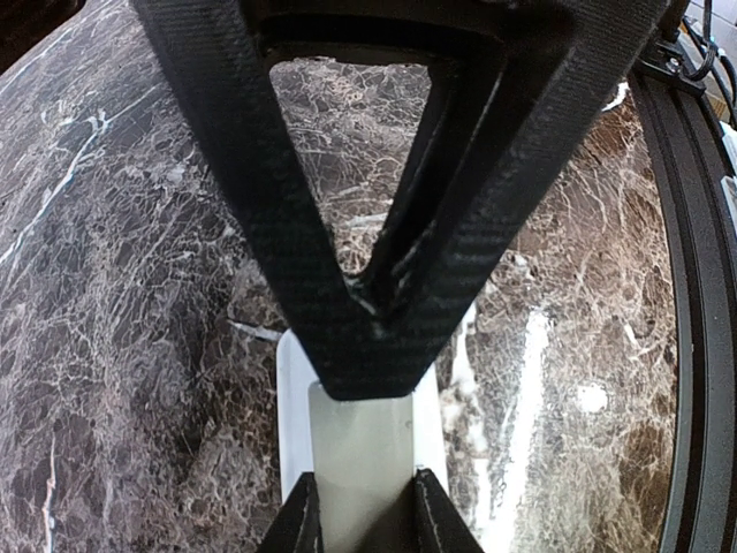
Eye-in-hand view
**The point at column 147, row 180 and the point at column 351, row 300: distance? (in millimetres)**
The point at column 351, row 300 lies at a distance from the point at column 147, row 180 of about 171 millimeters.

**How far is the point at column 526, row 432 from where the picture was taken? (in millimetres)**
The depth of the point at column 526, row 432 is 120 millimeters.

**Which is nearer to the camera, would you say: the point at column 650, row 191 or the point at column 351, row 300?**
The point at column 650, row 191 and the point at column 351, row 300 differ in depth, and the closer of them is the point at column 351, row 300.

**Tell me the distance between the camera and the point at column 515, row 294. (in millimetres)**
Relative to the camera, the point at column 515, row 294 sits at a depth of 143 millimeters.

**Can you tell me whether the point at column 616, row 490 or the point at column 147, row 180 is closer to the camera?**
Of the point at column 616, row 490 and the point at column 147, row 180, nearest the camera position is the point at column 616, row 490.

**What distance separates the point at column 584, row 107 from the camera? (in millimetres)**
The point at column 584, row 107 has a depth from the camera of 41 millimeters.

